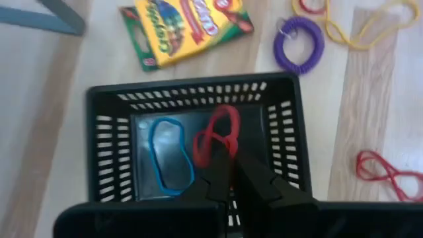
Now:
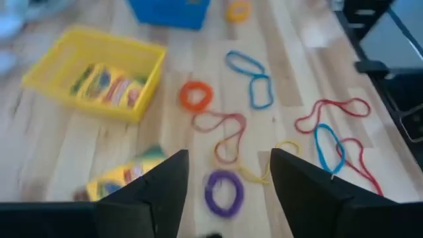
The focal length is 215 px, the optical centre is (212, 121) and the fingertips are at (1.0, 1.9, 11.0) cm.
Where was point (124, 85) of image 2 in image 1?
out of view
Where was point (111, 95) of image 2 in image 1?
out of view
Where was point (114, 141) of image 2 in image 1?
out of view
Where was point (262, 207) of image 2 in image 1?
[340, 75]
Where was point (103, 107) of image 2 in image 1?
out of view
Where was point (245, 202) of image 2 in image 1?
[321, 62]
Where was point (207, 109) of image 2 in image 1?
out of view
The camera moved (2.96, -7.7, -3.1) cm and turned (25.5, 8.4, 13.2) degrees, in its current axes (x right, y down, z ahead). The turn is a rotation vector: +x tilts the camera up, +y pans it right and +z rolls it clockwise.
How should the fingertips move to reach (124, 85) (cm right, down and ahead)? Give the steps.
Same point in image 1: out of view, so can't triangulate
Estimated depth ≈ 32.1 cm
Right of the camera ≈ -13.3 cm
Down from the camera ≈ -5.3 cm
From the fingertips = (right, down, depth) - fingertips = (-13.3, -5.3, 32.1) - (1.0, 1.9, 11.0) = (-14.3, -7.2, 21.1) cm
Is that point where the fingertips would close? no
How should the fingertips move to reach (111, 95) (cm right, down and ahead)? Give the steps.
Same point in image 1: out of view, so can't triangulate
Estimated depth ≈ 31.1 cm
Right of the camera ≈ -14.8 cm
Down from the camera ≈ -3.7 cm
From the fingertips = (right, down, depth) - fingertips = (-14.8, -3.7, 31.1) - (1.0, 1.9, 11.0) = (-15.8, -5.6, 20.1) cm
Is that point where the fingertips would close? no
